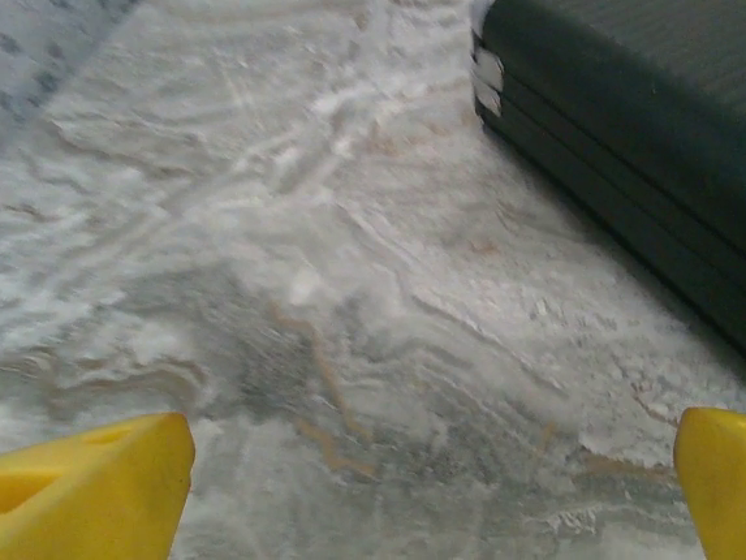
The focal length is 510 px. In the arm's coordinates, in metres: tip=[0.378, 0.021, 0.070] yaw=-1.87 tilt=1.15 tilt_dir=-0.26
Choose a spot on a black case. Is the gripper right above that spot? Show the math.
Black case: at (655, 68)
Going straight down, the gripper lands at: (446, 512)
Error right in the picture: about 0.061 m
Error up in the picture: about 0.090 m
Picture right, in the arm's axes = (cos(yaw), sin(yaw)) = (cos(-1.87), sin(-1.87)) = (-0.295, -0.956)
Picture up, in the arm's axes = (-sin(yaw), cos(yaw)) = (0.956, -0.295)
Move = error right * picture right + error up * picture up = 0.061 * (-0.295, -0.956) + 0.090 * (0.956, -0.295) = (0.068, -0.085) m
Target = tip + move = (0.378, 0.021) + (0.068, -0.085) = (0.446, -0.064) m
Length of the move = sqrt(0.068^2 + (-0.085)^2) = 0.109 m
Lined up (within 0.02 m)? 0.109 >= 0.02, so no
